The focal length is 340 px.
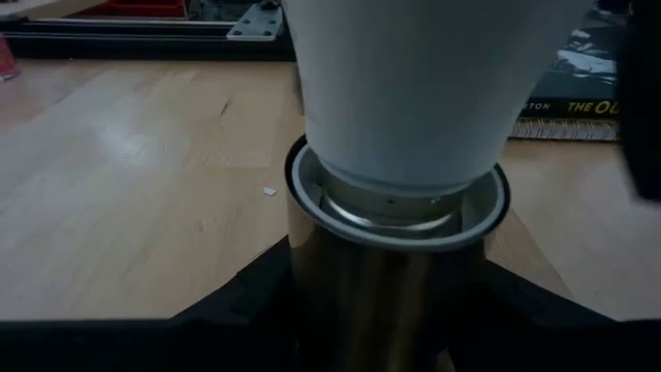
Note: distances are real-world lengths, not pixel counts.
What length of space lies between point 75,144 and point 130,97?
2.59 inches

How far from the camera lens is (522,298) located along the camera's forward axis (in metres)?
0.065

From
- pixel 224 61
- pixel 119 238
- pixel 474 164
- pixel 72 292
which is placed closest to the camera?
pixel 474 164

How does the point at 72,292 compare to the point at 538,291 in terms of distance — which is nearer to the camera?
the point at 538,291

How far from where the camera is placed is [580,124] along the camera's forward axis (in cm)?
21.0

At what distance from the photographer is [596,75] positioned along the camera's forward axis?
23.8 cm

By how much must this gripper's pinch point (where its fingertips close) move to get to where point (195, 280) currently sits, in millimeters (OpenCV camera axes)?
(-62, 16, 17)

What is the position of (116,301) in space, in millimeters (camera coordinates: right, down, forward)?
(-78, 41, 119)

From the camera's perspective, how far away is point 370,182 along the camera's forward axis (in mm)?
61

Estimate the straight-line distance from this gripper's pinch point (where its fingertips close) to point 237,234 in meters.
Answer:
0.063

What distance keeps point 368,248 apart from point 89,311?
112 millimetres

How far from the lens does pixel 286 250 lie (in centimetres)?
8.8

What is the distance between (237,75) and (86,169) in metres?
0.145

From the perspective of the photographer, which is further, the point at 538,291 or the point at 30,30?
the point at 30,30

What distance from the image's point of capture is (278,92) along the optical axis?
0.850ft

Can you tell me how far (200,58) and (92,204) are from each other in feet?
0.658

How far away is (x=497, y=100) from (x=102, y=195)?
17.9 cm

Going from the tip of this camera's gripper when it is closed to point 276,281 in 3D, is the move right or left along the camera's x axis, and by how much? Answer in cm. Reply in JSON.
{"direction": "left", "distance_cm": 2.2}

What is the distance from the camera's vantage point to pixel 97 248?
13.8 centimetres

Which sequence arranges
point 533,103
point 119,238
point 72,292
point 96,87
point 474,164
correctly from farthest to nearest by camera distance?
point 96,87 > point 533,103 > point 119,238 > point 72,292 > point 474,164

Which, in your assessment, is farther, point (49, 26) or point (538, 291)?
point (49, 26)

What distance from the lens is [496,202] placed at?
0.066 metres

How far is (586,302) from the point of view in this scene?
0.123 metres

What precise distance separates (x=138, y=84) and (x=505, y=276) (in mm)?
295

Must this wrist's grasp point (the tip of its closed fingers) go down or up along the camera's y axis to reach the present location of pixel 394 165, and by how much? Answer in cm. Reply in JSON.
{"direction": "up", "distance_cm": 2.3}

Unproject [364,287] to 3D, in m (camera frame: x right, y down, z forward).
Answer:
(0.006, 0.019, 0.065)

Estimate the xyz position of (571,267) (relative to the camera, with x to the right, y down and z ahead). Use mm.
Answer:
(97, 32, 135)
